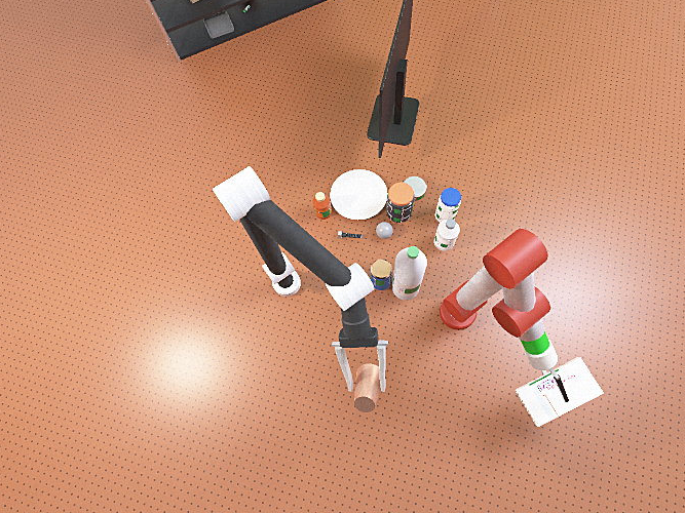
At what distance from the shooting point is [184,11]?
1791 millimetres

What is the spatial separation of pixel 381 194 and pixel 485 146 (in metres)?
0.435

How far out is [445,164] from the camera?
1.637m

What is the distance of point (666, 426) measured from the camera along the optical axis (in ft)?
4.199

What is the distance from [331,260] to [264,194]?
0.594 feet

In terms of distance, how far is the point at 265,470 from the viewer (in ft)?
4.293

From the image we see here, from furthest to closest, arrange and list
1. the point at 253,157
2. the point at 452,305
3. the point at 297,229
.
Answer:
1. the point at 253,157
2. the point at 452,305
3. the point at 297,229

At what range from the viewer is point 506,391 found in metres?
1.342

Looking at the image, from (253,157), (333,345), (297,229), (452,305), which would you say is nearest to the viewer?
(297,229)

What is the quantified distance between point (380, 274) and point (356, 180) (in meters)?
0.424

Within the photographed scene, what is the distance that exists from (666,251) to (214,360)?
58.95 inches

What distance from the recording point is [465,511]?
1.238 metres

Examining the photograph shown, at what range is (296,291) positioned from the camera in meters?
1.487

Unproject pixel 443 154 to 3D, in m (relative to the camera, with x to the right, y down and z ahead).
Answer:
(0.369, -0.377, 1.653)

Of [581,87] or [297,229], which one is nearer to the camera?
[297,229]

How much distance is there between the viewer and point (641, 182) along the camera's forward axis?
5.123ft

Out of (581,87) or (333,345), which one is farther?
(581,87)

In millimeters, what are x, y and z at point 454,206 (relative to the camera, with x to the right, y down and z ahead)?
(356, -160, 1436)

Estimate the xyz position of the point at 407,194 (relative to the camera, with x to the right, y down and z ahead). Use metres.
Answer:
(0.207, -0.200, 1.450)

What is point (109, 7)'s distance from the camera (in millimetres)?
2046

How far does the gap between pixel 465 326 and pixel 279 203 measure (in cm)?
76.1

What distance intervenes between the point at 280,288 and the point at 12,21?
6.017 feet
